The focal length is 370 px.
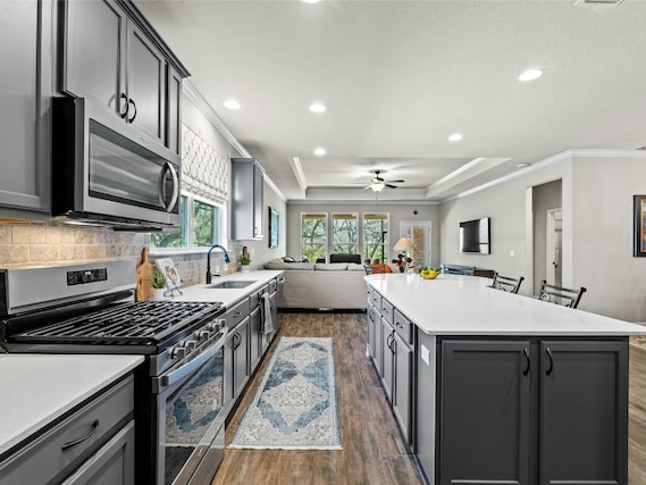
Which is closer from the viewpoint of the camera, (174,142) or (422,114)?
(174,142)

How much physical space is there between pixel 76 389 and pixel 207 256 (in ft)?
9.07

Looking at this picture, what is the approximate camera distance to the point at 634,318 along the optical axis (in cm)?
517

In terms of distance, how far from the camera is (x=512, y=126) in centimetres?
410

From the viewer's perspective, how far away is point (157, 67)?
1940 millimetres

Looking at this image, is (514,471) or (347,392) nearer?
(514,471)

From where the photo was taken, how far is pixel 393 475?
6.51 ft

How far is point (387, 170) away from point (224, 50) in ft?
18.8

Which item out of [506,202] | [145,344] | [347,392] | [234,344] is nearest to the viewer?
[145,344]

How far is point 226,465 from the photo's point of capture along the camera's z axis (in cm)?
208

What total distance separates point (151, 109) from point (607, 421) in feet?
8.81

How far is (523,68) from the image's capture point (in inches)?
108

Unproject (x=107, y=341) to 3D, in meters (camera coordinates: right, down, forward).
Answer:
(-0.75, 0.34, 1.28)

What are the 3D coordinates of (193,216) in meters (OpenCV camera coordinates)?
(-1.22, -0.25, 3.44)

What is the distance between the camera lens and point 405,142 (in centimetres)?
480

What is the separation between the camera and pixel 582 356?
170 cm

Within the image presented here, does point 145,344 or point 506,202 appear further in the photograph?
point 506,202

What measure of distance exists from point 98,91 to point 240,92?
1891 millimetres

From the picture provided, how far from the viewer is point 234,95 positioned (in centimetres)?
326

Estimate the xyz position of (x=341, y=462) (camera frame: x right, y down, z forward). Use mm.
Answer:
(104, 1268, 2105)

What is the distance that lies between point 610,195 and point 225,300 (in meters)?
5.60

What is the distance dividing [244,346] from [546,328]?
2.06 m

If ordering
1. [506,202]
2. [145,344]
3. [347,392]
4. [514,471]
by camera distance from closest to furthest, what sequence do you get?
[145,344]
[514,471]
[347,392]
[506,202]
